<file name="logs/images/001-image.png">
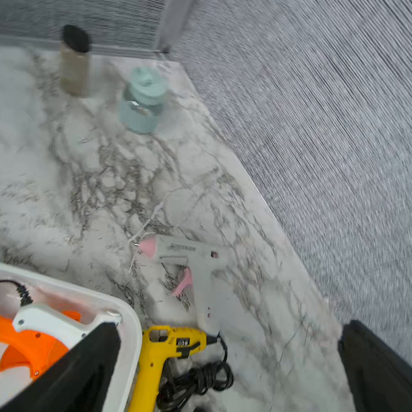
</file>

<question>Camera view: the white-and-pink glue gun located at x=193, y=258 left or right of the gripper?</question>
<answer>Pretty sure it's left.</answer>
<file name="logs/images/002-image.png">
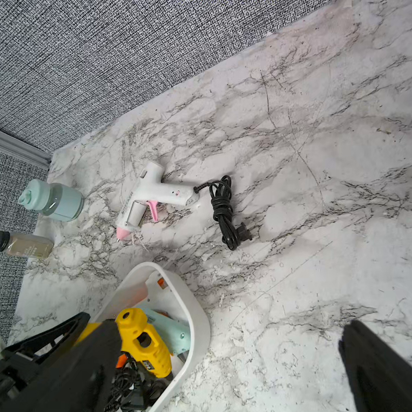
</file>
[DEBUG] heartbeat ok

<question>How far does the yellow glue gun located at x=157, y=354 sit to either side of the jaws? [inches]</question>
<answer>3.6 inches to the left.</answer>
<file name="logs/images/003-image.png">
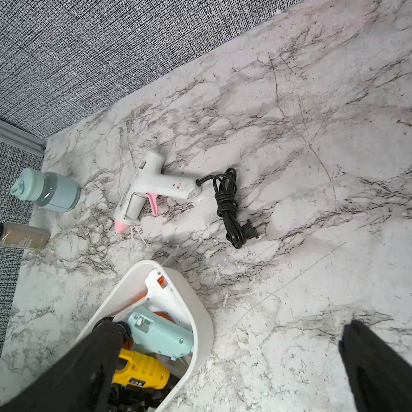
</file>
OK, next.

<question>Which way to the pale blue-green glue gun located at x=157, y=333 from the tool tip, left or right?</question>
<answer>I'd say left.</answer>
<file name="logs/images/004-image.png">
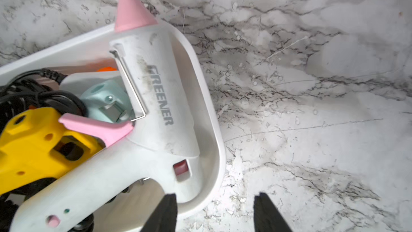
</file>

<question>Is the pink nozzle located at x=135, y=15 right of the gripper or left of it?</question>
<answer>The pink nozzle located at x=135, y=15? left.</answer>
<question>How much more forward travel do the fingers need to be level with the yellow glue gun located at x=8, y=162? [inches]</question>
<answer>Close to 1.3 inches.</answer>
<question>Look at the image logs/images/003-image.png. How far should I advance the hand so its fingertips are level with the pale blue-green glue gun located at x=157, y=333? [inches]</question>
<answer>5.7 inches from the fingertips.</answer>
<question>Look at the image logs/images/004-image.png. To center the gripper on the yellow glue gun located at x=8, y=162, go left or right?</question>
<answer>The answer is left.</answer>
